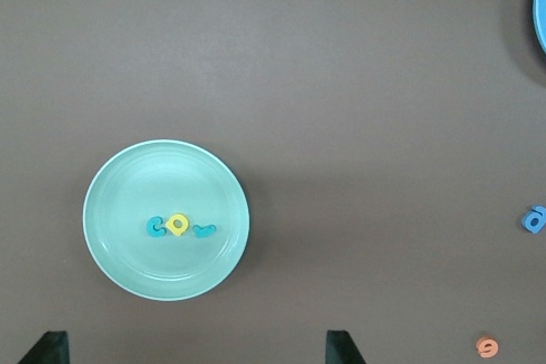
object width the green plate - 19.7 cm
